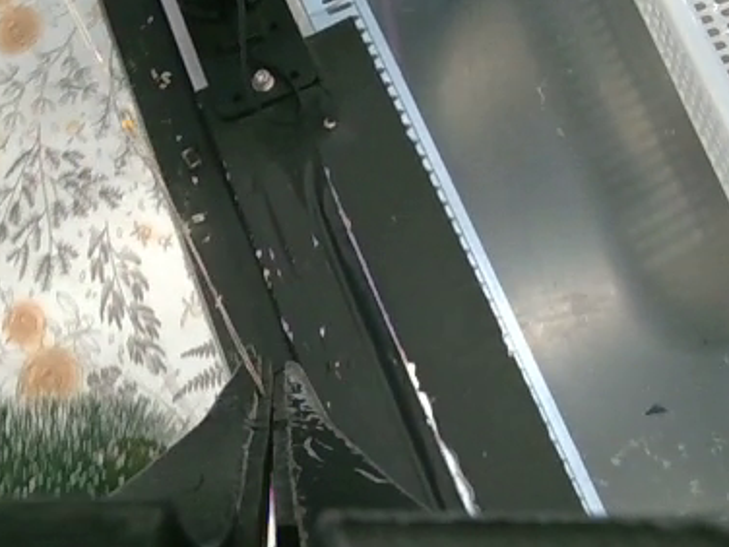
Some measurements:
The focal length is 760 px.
Which one is farther, camera-wise: the point at (x=689, y=22) or the point at (x=462, y=59)? the point at (x=462, y=59)
If I'm looking through this camera, how far away is the point at (x=241, y=117)? (Unit: mm) No need to be exact. Write numbers in words. four hundred ninety-six millimetres
Give an estimate of the distance between the point at (x=363, y=173) and the point at (x=462, y=59). (Unit: mm) No need to be exact. Write numbers in words. one hundred millimetres
I'd like the distance from the camera to the point at (x=363, y=173). (Unit: mm) No need to be exact. Write numbers in words. four hundred eighty-two millimetres
Any idea how far the point at (x=80, y=344) is from the point at (x=689, y=22)? (Unit: mm) No need to be exact. Write numbers in words. three hundred eighty-four millimetres
i need the depth for the point at (x=611, y=125)
(Unit: mm) No need to be exact. Write numbers in words. four hundred eighty-two millimetres
How far back from the lens is the point at (x=392, y=317)? (Unit: mm) No need to be exact. Write numbers in words. four hundred fifty-eight millimetres
Using depth, how far is the point at (x=241, y=117) from the point at (x=611, y=125)? (Unit: mm) No need to be exact. Write numbers in words. two hundred thirty-three millimetres
